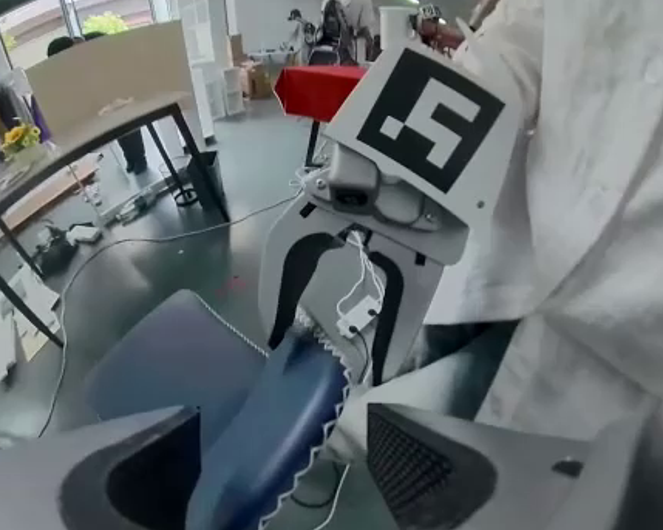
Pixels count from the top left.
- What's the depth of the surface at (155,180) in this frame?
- Roughly 153.7 cm from the viewpoint.
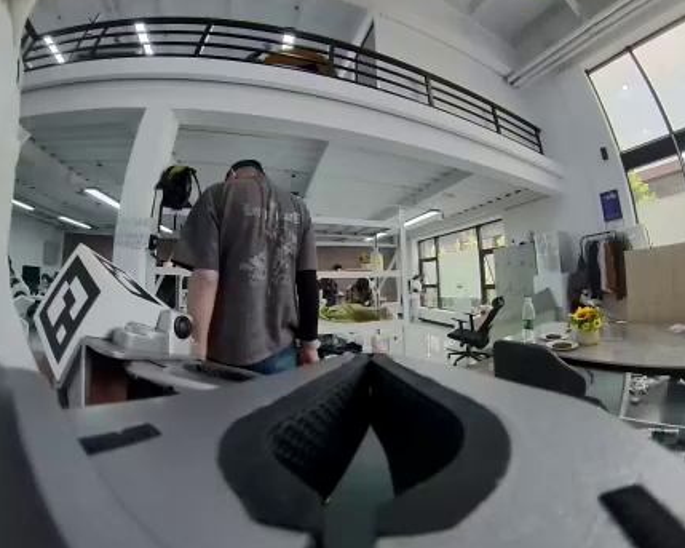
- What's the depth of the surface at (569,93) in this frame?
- Roughly 236.7 cm from the viewpoint.
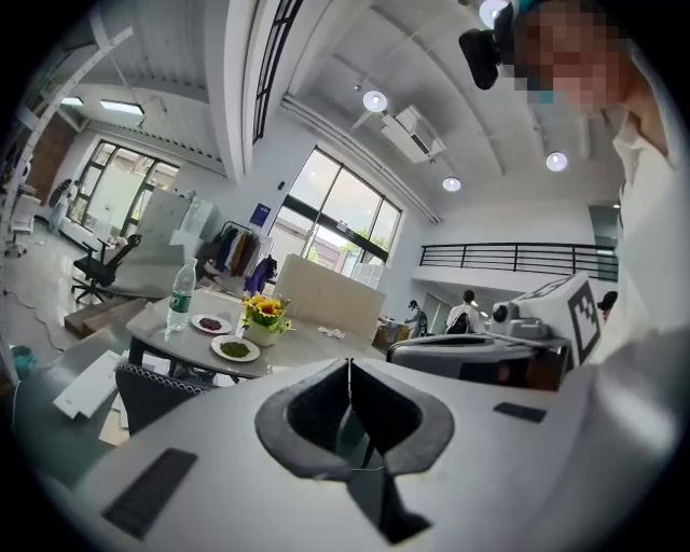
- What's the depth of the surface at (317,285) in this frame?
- Roughly 126.2 cm from the viewpoint.
